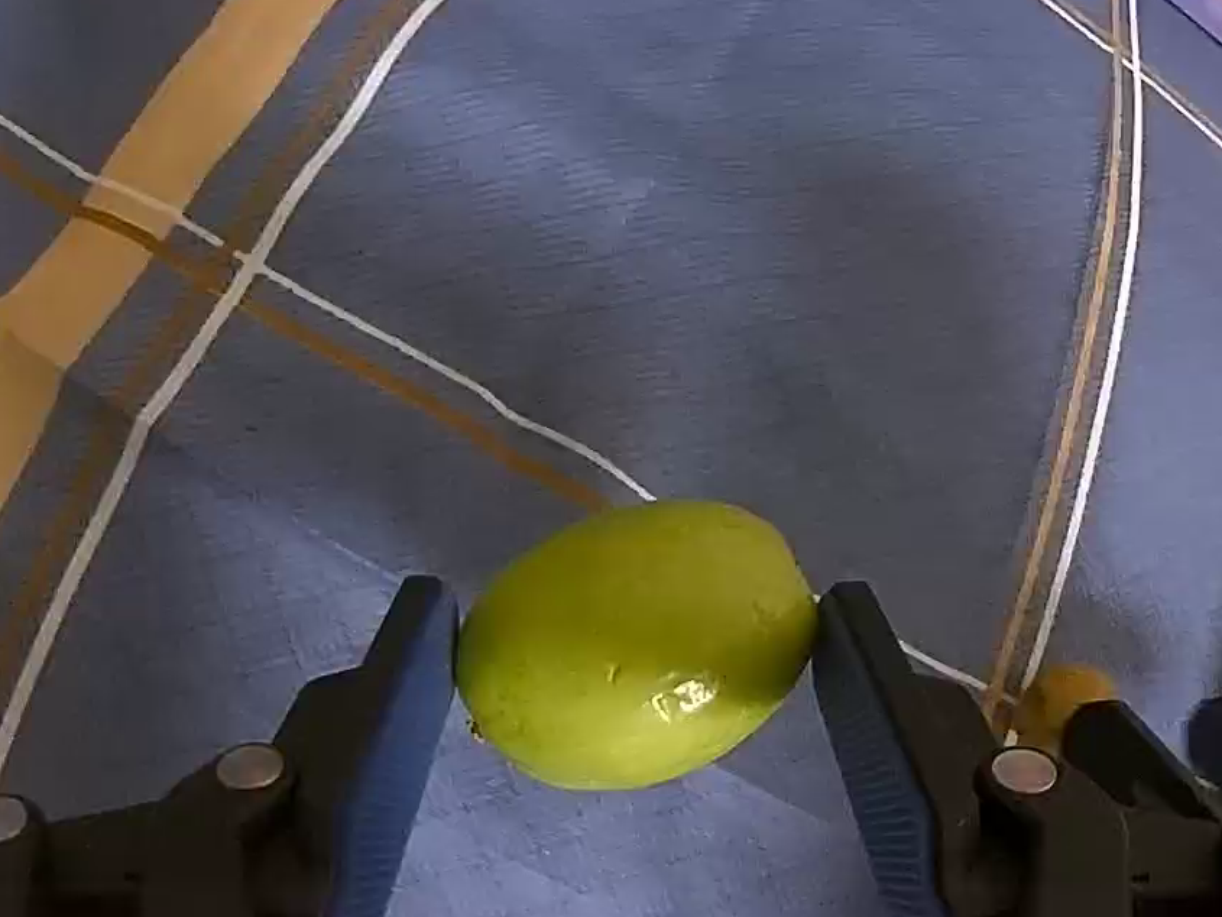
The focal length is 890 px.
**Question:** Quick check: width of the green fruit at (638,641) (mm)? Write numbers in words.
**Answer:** Fifty millimetres.

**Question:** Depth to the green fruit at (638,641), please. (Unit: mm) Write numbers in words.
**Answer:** One hundred eight millimetres.

